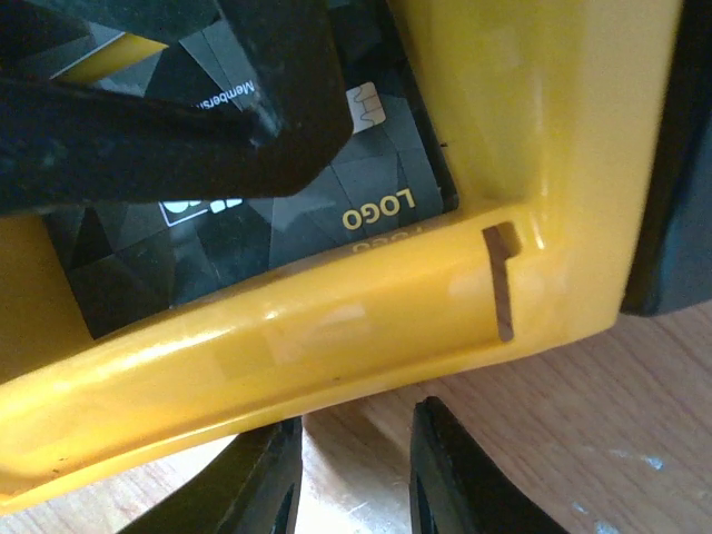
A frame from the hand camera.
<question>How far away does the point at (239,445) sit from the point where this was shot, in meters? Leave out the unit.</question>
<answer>0.067</answer>
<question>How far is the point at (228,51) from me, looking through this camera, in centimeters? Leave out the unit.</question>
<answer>9.5</answer>
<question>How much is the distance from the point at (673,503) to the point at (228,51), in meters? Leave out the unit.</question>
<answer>0.134</answer>
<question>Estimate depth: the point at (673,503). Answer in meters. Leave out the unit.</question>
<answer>0.088</answer>
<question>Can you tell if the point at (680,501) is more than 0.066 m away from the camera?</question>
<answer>yep</answer>
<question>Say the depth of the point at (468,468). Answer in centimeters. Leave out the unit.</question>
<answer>6.3</answer>
